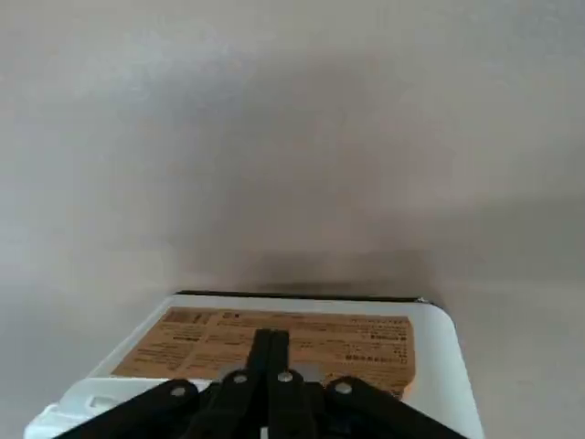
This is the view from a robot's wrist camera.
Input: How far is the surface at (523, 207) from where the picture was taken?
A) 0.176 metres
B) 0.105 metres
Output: A
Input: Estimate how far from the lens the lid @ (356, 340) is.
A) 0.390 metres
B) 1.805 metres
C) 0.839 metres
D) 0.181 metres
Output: D
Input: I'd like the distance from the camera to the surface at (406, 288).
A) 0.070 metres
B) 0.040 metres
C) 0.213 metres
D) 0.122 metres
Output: C
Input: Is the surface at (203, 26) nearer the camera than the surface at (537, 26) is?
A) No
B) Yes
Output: A
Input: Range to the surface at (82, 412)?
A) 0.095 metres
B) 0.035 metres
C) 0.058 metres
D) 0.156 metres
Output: D
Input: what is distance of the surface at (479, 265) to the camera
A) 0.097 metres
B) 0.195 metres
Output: B
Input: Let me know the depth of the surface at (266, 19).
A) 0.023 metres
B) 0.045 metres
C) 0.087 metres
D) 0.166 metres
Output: D
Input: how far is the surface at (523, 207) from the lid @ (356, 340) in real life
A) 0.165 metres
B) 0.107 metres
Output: B
